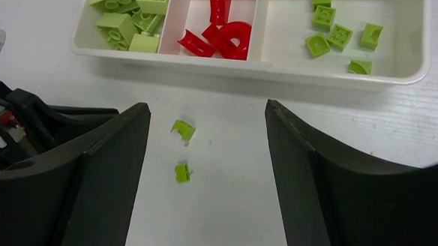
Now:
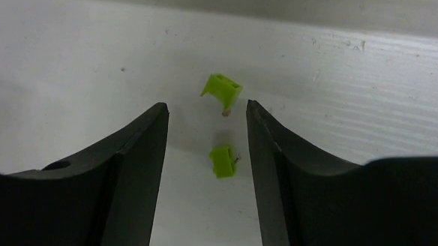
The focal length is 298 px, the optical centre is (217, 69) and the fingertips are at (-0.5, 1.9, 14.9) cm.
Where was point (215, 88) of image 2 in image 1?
[179, 128]
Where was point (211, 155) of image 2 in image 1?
[175, 169]
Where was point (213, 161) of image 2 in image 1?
[176, 173]
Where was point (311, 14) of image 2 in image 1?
[232, 88]
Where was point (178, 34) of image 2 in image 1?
[163, 99]
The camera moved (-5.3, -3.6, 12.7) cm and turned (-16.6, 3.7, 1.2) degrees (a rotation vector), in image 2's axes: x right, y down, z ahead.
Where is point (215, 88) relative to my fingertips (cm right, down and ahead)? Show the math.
Match in image 1: (179, 128)
Lens distortion: small
Corrected for the turn = (179, 128) rotated by (16.6, -3.7, -1.2) degrees = (160, 42)
Disparity in x = 160 - 215 = -55 px
Pixels from centre = 160 - 217 = -57 px
Depth = (focal length · move right - pixels from centre · move ahead) / disparity = (298 · (-5.3) - (-57) · 12.7) / (-55) = (-1579.4 - (-723.9)) / (-55) = -855.5 / (-55) = 15.6 cm
Right of the camera = (x - centre x) · depth / focal length = (215 - 217) · 15.6 / 298 = -0.1 cm
Down from the camera = (y - centre y) · depth / focal length = (88 - 69) · 15.6 / 298 = 1.0 cm
Offset = (right, down, depth) - fingertips = (-0.1, 1.0, 15.6) - (-0.5, 1.9, 14.9) = (0.4, -0.9, 0.7) cm
Between the fingers? maybe
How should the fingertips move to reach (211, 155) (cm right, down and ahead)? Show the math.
Match in image 1: (175, 169)
Lens distortion: small
Corrected for the turn = (175, 169) rotated by (16.6, -3.7, -1.2) degrees = (159, 81)
Disparity in y = 81 - 155 = -74 px
Pixels from centre = 81 - 69 = 12 px
Depth = (focal length · move down - pixels from centre · move ahead) / disparity = (298 · (-3.6) - 12 · 12.7) / (-74) = (-1072.8 - 152.4) / (-74) = -1225.2 / (-74) = 16.6 cm
Right of the camera = (x - centre x) · depth / focal length = (211 - 217) · 16.6 / 298 = -0.3 cm
Down from the camera = (y - centre y) · depth / focal length = (155 - 69) · 16.6 / 298 = 4.8 cm
Offset = (right, down, depth) - fingertips = (-0.3, 4.8, 16.6) - (-0.5, 1.9, 14.9) = (0.2, 2.9, 1.7) cm
Between the fingers? no
